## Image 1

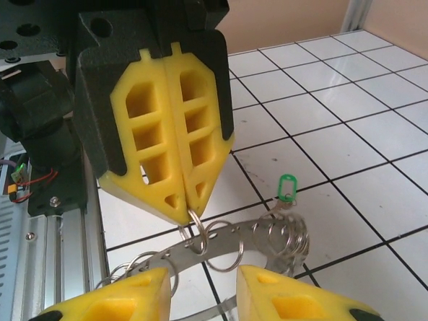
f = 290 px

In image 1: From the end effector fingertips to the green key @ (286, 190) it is 30.2 cm.
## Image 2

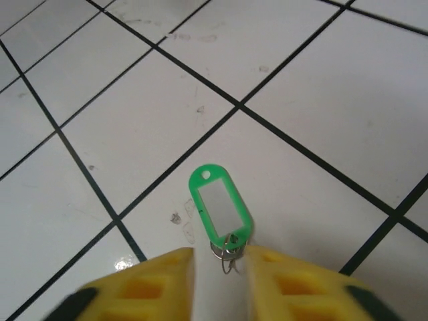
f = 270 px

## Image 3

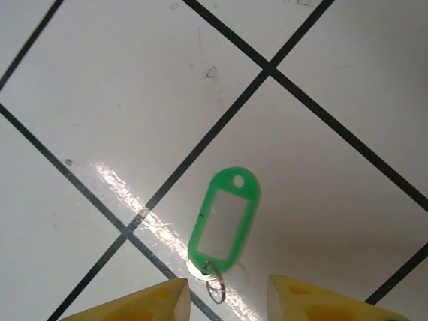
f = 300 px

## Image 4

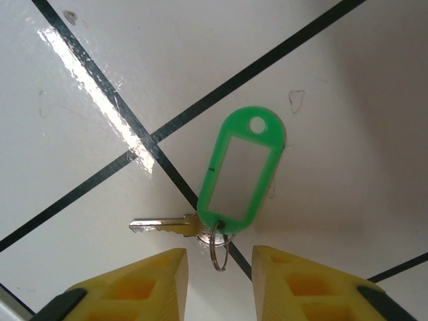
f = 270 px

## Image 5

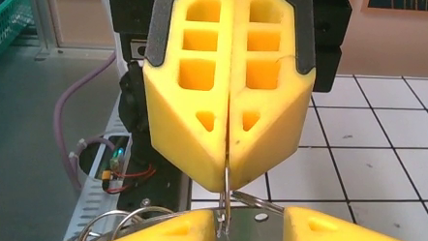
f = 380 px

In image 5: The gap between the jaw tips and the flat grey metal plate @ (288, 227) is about 1.3 cm.
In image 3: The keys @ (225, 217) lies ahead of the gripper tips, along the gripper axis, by 4.5 cm.
